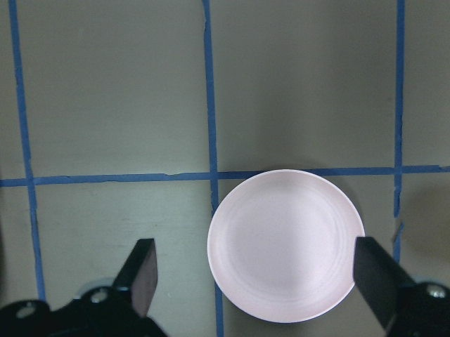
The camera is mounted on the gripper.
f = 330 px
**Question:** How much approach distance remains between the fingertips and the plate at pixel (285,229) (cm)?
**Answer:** 26.1

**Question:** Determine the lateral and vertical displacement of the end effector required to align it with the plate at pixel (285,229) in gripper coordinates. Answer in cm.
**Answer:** 5.4 right, 9.9 down

